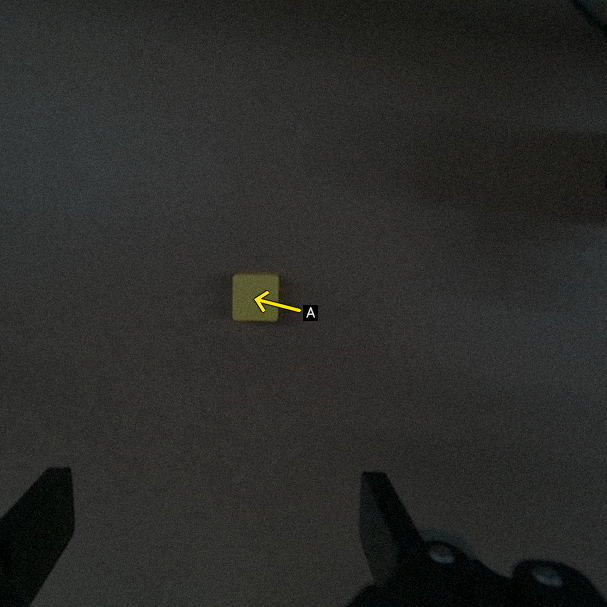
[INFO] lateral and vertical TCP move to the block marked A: 1.7 cm to the right; 2.3 cm up
